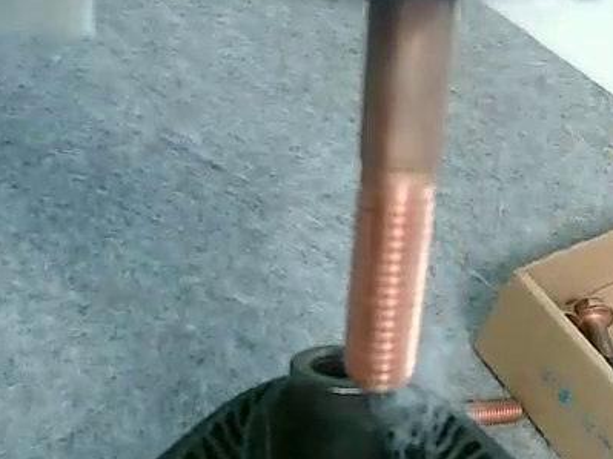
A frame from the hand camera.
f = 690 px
Report the depth value at the cardboard box at pixel [593, 373]. [m] Digits only.
Answer: 0.24
Tell me which of the spot at [218, 36] and the loose copper bolt at pixel [495, 412] is more distant from the lens.
Answer: spot at [218, 36]
What's the camera's distance to the spot at [109, 301]? [m] Digits only.
Answer: 0.29
how far the spot at [33, 189] from the loose copper bolt at pixel [495, 412]
[m] Digits only.
Answer: 0.22
What's the camera-distance offset of the spot at [249, 34] beyond the spot at [82, 278]? [m] Digits only.
Answer: 0.15
Less than 0.4 m from the camera: is that where the spot at [89, 300] is?
Answer: yep
the depth at the spot at [33, 189]? [m] Digits only.
Answer: 0.32
